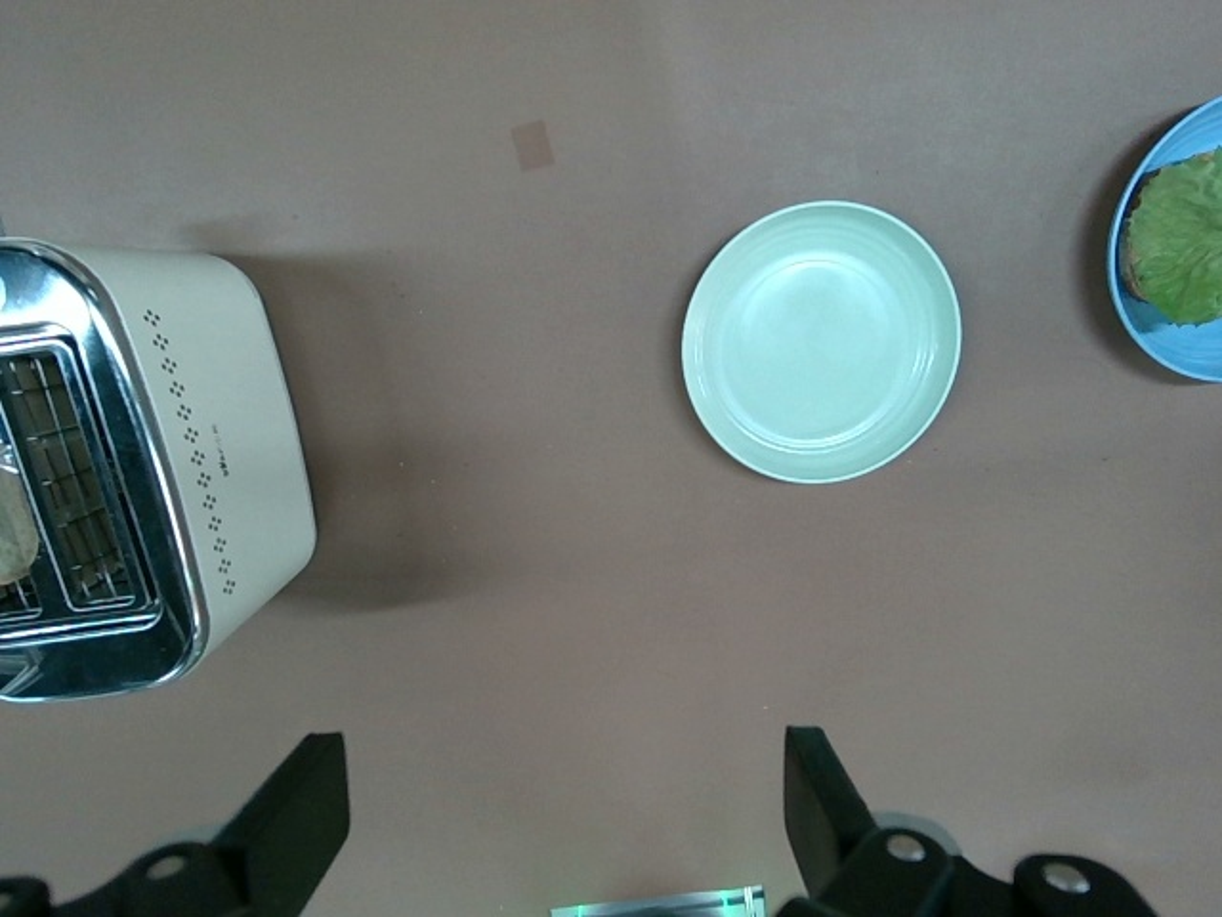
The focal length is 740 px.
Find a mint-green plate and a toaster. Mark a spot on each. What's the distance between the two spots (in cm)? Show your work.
Mint-green plate: at (821, 329), depth ≈ 53.9 cm
Toaster: at (149, 447), depth ≈ 38.4 cm
Difference across the image ≈ 40.4 cm
Depth difference = 53.9 - 38.4 = 15.5 cm
Straight-line distance = sqrt(difference across the image^2 + depth difference^2) = sqrt(40.4^2 + 15.5^2) = 43.3 cm
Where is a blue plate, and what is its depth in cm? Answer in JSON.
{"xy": [1186, 348], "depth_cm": 53.5}
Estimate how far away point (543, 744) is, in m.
0.629
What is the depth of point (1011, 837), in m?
0.651
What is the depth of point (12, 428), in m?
0.380
